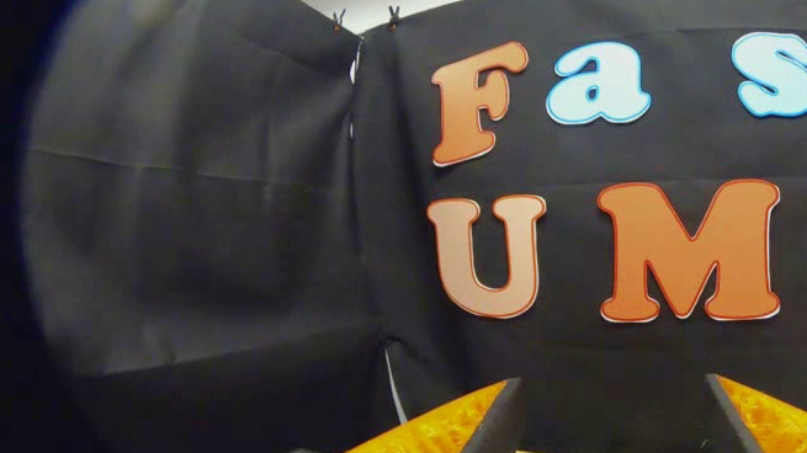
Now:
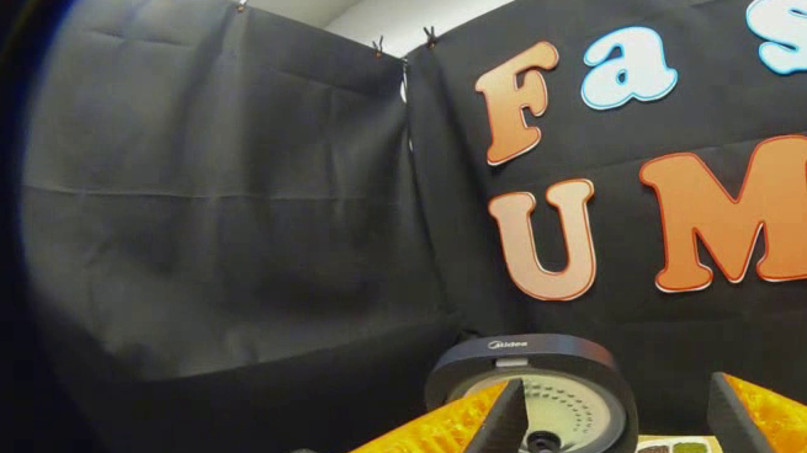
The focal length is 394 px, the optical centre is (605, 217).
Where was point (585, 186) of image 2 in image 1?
[537, 203]
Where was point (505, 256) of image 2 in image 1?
[440, 265]
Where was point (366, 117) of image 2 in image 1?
[310, 94]
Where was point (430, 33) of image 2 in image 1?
[394, 14]
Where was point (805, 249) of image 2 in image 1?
[754, 291]
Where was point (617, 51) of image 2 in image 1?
[592, 64]
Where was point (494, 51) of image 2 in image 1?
[459, 43]
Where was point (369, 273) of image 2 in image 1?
[293, 270]
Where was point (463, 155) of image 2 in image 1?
[406, 150]
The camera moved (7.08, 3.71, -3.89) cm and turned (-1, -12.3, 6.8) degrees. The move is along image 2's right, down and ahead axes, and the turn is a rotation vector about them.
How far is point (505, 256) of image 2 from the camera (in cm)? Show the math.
In image 1: (440, 265)
Lens distortion: too large to triangulate
Estimated depth: about 101.9 cm
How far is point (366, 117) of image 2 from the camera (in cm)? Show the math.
In image 1: (310, 94)
Lens distortion: too large to triangulate
Estimated depth: about 100.5 cm
